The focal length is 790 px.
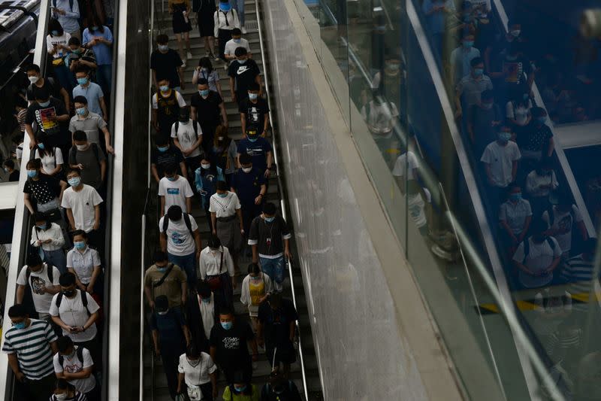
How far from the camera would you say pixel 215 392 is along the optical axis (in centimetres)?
853

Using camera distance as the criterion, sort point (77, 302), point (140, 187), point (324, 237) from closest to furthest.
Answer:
point (324, 237) < point (77, 302) < point (140, 187)

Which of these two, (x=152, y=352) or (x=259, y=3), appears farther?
(x=259, y=3)

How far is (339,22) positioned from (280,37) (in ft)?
15.9

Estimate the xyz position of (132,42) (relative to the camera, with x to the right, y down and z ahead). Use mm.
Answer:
(-2625, -2466, 12297)

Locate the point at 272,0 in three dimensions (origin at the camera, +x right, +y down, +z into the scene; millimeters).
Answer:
(-401, -2846, 11203)

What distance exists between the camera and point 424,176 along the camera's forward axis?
2.69 metres

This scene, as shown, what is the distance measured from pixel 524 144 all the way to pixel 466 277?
649 mm

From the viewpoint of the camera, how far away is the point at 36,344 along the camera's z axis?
8.59m

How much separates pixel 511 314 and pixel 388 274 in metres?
1.31

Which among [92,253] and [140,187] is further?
[140,187]

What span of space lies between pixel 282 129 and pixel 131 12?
3555mm

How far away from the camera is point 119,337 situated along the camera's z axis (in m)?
8.98

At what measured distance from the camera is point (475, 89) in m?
1.99

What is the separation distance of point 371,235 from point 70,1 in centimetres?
1013

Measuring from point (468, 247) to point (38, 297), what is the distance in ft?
26.0

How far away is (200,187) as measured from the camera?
10164 millimetres

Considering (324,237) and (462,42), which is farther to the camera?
(324,237)

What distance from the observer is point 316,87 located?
5621 millimetres

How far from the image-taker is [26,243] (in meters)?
9.88

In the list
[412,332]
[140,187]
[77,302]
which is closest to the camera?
[412,332]

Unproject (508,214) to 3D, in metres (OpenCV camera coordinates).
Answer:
(0.46, 0.03, 1.74)

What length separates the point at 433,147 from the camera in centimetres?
250
